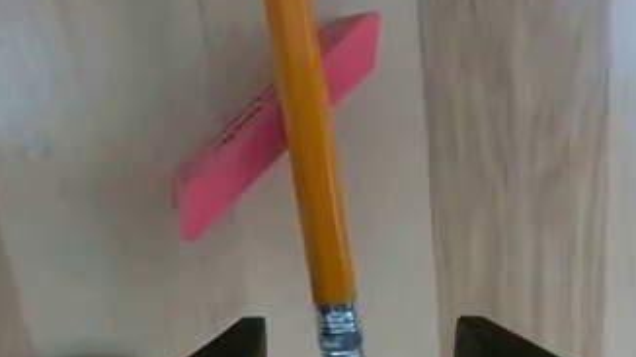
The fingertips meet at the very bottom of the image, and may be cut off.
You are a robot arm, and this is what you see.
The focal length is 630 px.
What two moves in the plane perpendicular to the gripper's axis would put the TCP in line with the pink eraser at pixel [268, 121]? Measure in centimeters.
left: 1.7, up: 3.7
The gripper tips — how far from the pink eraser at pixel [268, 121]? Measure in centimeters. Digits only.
4.2
